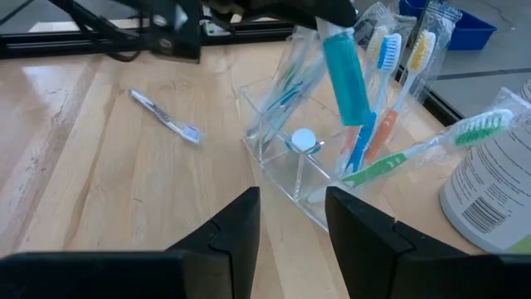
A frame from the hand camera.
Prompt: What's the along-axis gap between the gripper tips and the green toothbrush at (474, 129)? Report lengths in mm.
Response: 50 millimetres more.

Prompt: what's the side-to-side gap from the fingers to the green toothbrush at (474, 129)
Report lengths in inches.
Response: 4.3 inches to the right, roughly.

